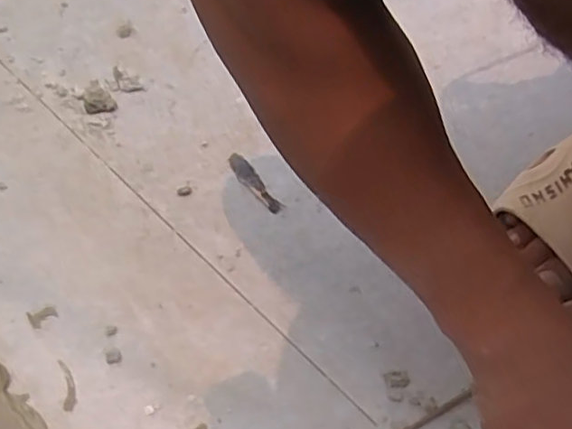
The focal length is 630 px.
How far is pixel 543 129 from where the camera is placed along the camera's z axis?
0.56 m

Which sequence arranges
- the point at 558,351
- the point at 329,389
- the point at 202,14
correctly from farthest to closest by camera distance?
the point at 329,389 → the point at 558,351 → the point at 202,14

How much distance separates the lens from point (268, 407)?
18.30 inches

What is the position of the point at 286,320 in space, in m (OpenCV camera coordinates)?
(0.001, 0.084, 0.491)

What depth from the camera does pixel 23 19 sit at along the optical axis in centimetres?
59.4

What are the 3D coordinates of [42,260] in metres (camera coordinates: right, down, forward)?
(-0.199, 0.038, 0.510)

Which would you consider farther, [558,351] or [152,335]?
[152,335]

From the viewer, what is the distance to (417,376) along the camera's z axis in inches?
18.62

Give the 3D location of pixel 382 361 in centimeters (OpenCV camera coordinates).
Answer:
(7.4, 11.4, 47.7)

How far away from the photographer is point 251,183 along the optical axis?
538mm

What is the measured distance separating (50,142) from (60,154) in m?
0.01

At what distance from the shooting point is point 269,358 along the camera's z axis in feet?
1.57

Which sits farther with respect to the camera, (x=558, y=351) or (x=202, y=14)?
(x=558, y=351)

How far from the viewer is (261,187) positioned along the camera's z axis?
537mm

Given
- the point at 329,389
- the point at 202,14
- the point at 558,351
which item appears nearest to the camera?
the point at 202,14

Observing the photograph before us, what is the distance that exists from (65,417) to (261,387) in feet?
0.49

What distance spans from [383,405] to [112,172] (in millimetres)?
295

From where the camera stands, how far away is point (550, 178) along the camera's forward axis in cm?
47.4

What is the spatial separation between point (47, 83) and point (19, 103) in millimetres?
30

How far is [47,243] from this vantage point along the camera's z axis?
20.26 inches

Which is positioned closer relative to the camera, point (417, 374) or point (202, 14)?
point (202, 14)

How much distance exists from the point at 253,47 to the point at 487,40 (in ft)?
1.32

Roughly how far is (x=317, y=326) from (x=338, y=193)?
0.714 feet
